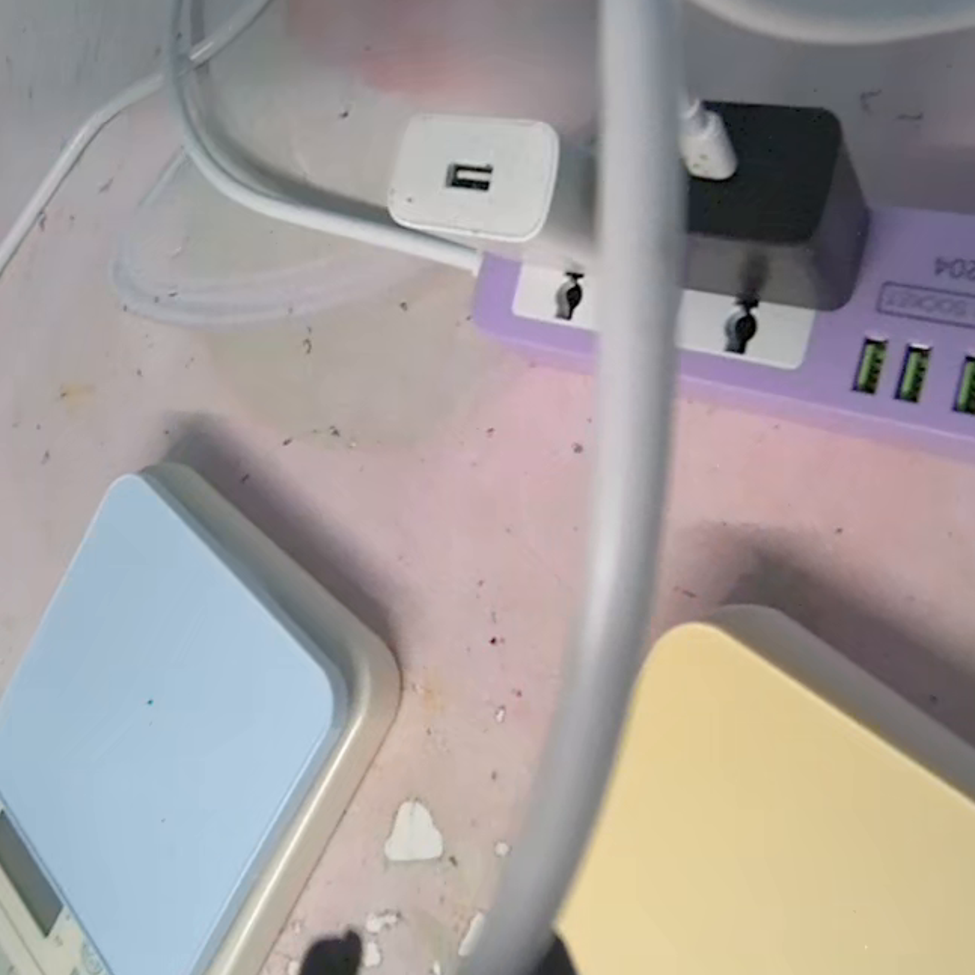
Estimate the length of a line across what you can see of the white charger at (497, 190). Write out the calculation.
Actual size ≈ 2.9 cm
Opposite edges: (487, 250), (511, 118)
Size in pixels = √((511 − 487)² + (250 − 118)²) = 134 px
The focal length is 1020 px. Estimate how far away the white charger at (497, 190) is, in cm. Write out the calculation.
Distance = focal length × actual size / size in pixels = 1020 × 2.9 / 134 = 22.1 cm
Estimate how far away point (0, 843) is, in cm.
38.4
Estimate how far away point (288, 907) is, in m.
0.331
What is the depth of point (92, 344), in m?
0.436
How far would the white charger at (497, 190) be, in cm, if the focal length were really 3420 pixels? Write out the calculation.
Distance = focal length × actual size / size in pixels = 3420 × 2.9 / 134 = 74.0 cm
